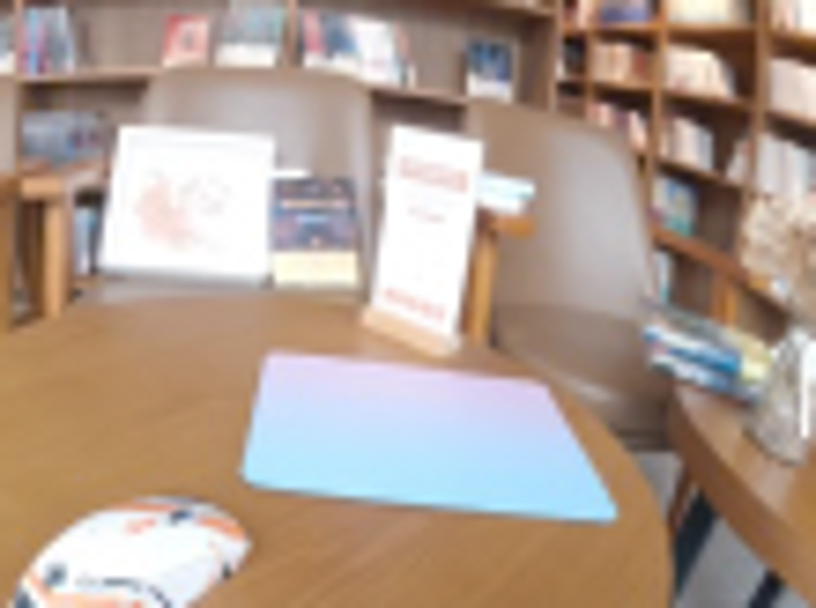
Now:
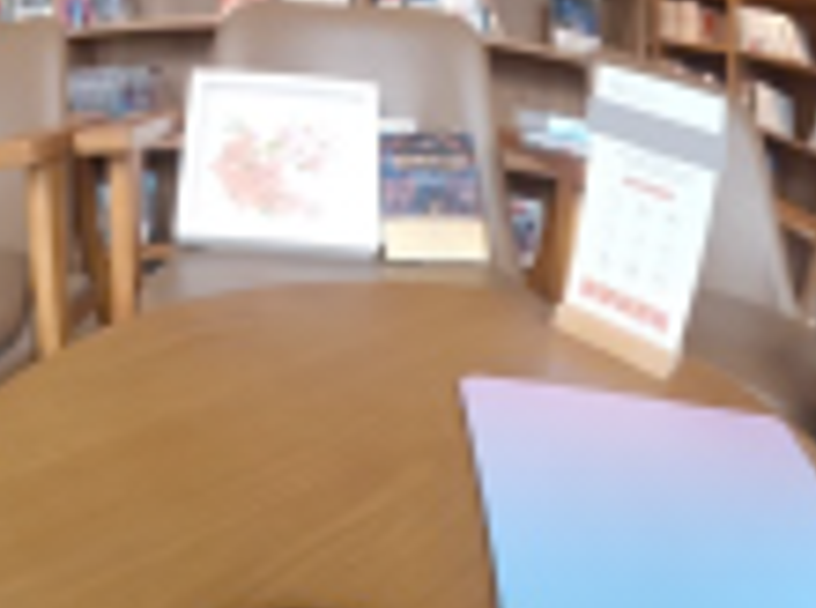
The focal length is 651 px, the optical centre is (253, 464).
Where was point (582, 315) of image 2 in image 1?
[383, 314]
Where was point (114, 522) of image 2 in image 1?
[22, 425]
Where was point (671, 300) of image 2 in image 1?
[445, 298]
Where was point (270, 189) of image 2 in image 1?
[179, 227]
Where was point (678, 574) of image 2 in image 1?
[384, 461]
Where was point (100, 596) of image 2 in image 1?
[8, 458]
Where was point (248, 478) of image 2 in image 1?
[106, 405]
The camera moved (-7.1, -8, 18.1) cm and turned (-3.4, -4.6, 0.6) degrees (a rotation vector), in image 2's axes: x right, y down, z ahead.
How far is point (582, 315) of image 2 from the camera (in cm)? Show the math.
In image 1: (383, 314)
Lens distortion: too large to triangulate
Depth by eye ~ 44.5 cm
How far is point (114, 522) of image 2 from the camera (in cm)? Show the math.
In image 1: (22, 425)
Lens distortion: too large to triangulate
Depth by eye ~ 28.1 cm
